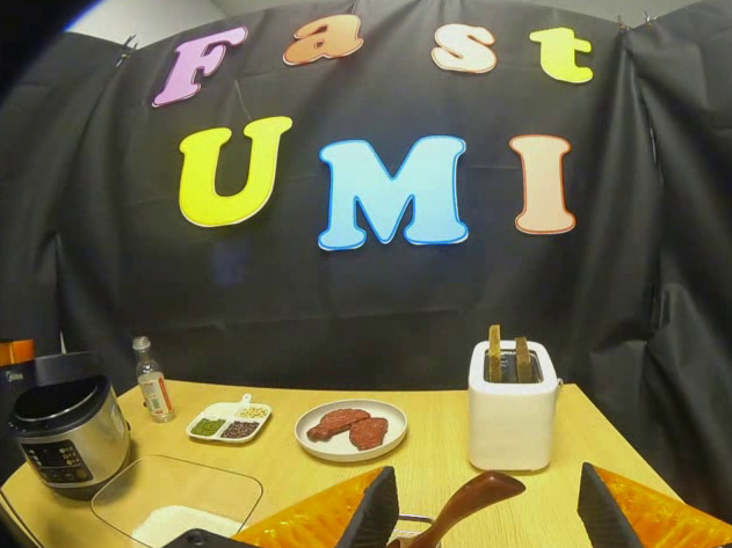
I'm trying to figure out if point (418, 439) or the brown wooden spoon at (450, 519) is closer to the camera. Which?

The brown wooden spoon at (450, 519)

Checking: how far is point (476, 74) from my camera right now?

Approximately 89.3 centimetres

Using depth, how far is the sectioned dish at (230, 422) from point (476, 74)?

Approximately 113.2 centimetres

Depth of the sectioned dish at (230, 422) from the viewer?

Approximately 66.8 centimetres

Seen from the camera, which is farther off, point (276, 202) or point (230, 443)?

Point (276, 202)

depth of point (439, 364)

Approximately 90.1 centimetres

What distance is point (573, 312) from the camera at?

Approximately 86.2 centimetres

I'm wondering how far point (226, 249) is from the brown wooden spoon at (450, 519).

Approximately 90.1 centimetres

